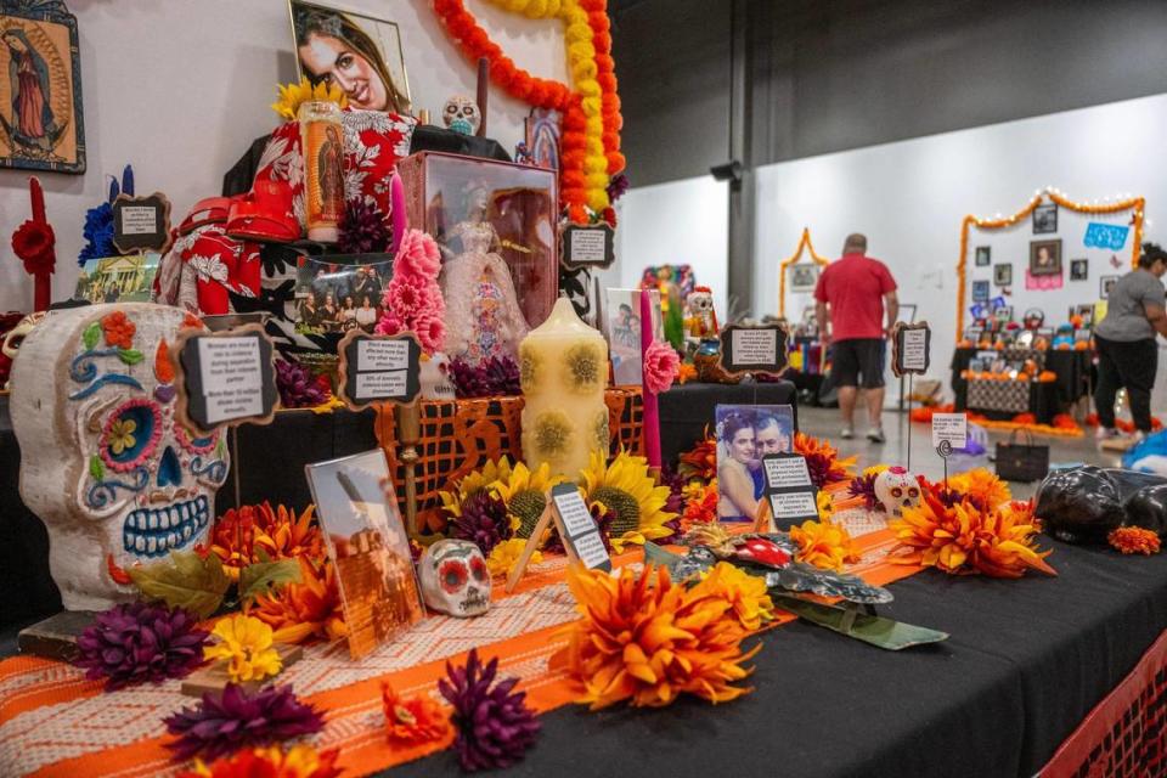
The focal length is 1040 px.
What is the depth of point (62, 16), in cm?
178.6
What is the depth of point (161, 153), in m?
1.96
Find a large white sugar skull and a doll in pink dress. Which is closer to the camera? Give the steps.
Large white sugar skull: pixel (108, 446), depth ≈ 111.6 cm
Doll in pink dress: pixel (479, 292), depth ≈ 170.1 cm
Compare the depths: 111.6 < 170.1
Closer to the camera: large white sugar skull
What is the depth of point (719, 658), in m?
0.99
